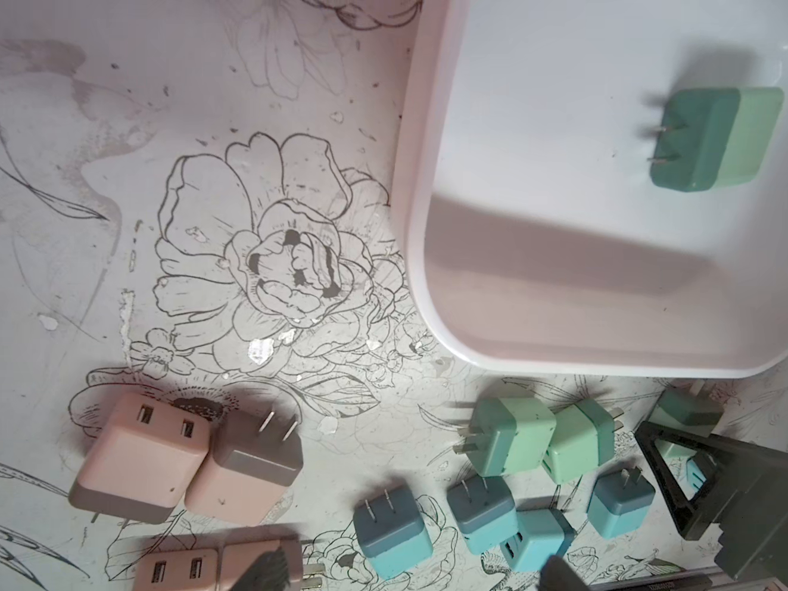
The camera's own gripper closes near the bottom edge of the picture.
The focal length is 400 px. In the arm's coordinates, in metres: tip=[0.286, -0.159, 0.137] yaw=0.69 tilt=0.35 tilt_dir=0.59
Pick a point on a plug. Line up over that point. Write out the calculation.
Plug: at (149, 450)
Spot straight below the gripper: (328, 336)
Offset right in the picture ≈ -0.082 m
Offset up in the picture ≈ -0.026 m
Picture right, in the arm's axes = (cos(yaw), sin(yaw)) = (cos(0.69), sin(0.69)) = (0.771, 0.637)
Picture up, in the arm's axes = (-sin(yaw), cos(yaw)) = (-0.637, 0.771)
Move = offset right × picture right + offset up × picture up = -0.082 × (0.771, 0.637) + (-0.026) × (-0.637, 0.771) = (-0.047, -0.072) m
Goal = tip + move = (0.286, -0.159) + (-0.047, -0.072) = (0.239, -0.231) m
Distance to move = √((-0.047)² + (-0.072)²) = 0.086 m
Lined up already (within 0.02 m)? 0.086 ≥ 0.02, so no
